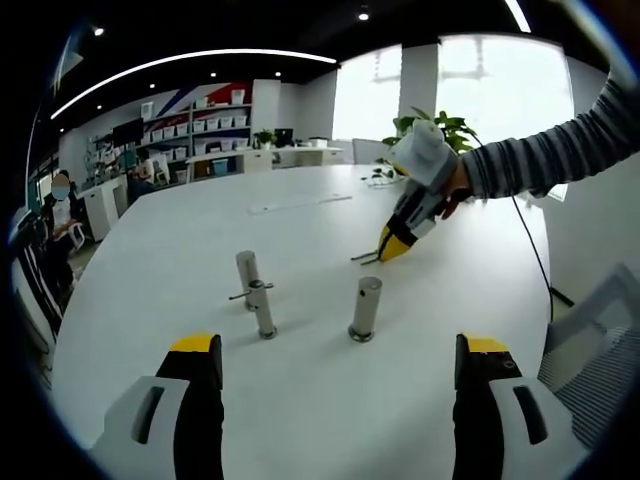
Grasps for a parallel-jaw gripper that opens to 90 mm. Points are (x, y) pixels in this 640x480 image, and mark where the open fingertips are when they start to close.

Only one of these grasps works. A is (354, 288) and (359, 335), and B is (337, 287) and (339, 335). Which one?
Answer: A

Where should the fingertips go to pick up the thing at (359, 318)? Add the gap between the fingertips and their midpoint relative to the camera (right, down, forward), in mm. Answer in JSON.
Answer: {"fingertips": [[333, 319], [395, 302]], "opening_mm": 63, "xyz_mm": [30, 59, 182]}

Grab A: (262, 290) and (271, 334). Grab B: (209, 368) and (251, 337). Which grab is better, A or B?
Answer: A

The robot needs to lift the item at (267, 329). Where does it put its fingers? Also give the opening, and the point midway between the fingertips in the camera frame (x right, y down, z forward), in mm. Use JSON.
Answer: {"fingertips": [[240, 324], [278, 299]], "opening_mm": 44, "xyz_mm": [-64, 59, 172]}

